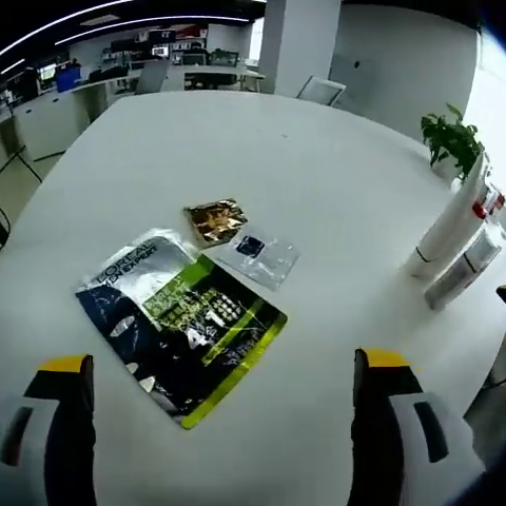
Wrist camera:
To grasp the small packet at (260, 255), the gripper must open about 6 cm.
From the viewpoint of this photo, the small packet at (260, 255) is 22 cm away.
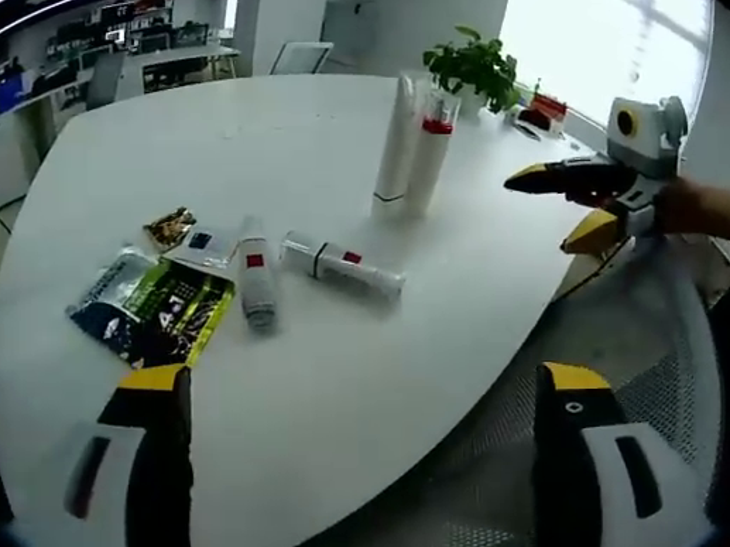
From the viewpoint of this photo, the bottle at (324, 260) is 27 cm away.
